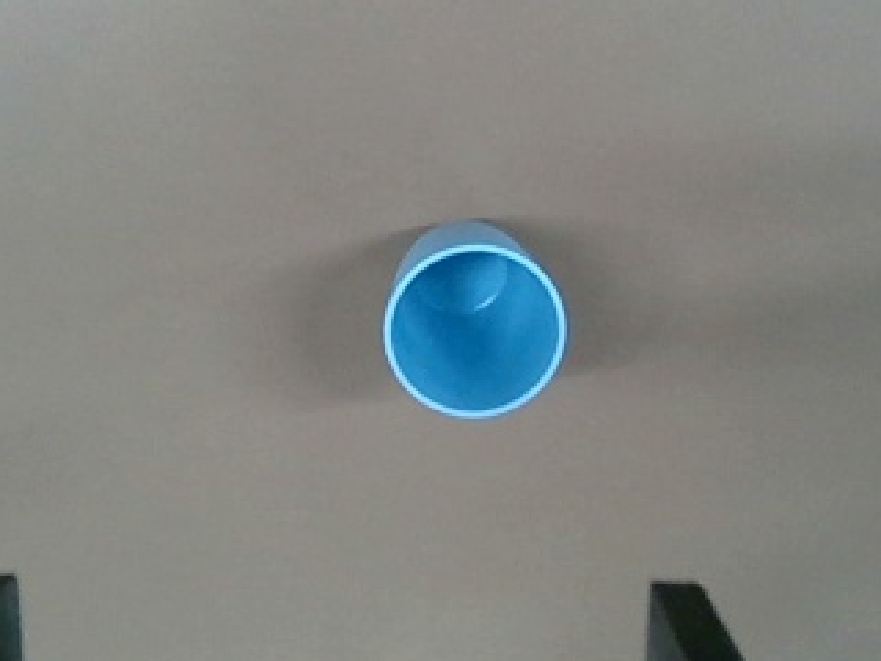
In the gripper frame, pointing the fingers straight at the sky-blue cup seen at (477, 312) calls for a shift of 1.9 inches right and 1.3 inches down.
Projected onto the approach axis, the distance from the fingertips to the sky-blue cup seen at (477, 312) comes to 15.4 inches.
